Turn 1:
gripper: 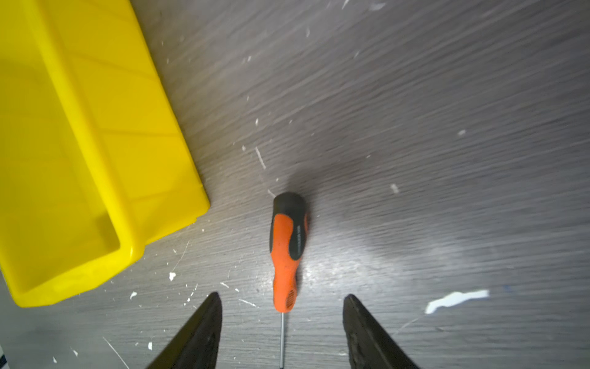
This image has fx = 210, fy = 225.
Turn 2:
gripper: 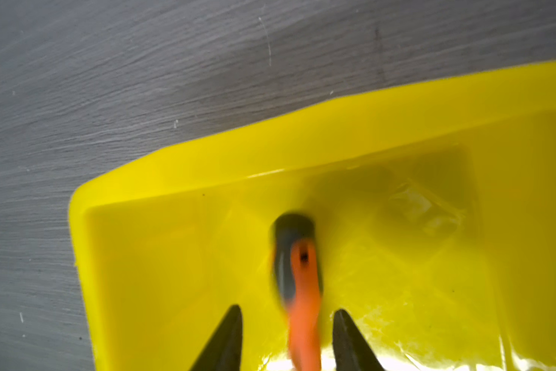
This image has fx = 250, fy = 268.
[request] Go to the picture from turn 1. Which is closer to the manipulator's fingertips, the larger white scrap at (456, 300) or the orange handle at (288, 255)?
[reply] orange handle
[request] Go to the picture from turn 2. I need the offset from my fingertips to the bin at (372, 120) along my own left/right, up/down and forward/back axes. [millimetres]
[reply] right by 21, up by 69, forward by 2
